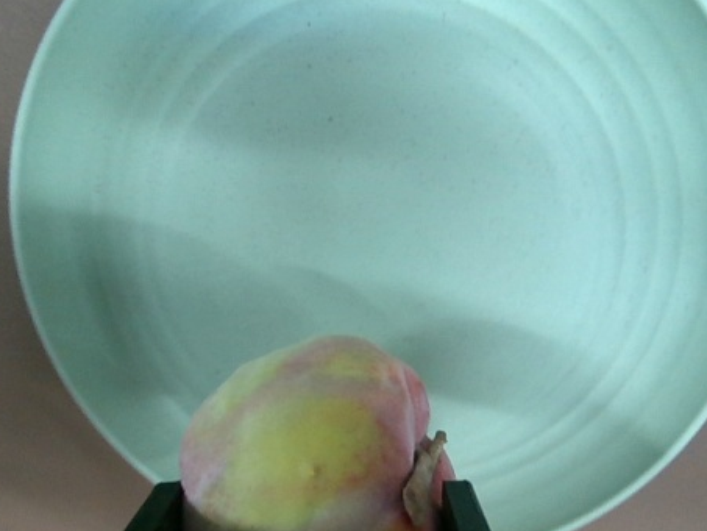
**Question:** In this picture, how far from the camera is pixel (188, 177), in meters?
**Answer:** Roughly 0.194 m from the viewpoint.

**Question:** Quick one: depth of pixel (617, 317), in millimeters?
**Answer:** 184 mm.

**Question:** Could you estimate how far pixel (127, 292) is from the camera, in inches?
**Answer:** The camera is 8.2 in from pixel (127, 292).

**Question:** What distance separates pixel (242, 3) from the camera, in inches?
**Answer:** Looks like 6.9 in.

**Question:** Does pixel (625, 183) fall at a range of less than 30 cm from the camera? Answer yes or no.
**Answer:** Yes.

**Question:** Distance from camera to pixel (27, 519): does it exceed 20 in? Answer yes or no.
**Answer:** No.

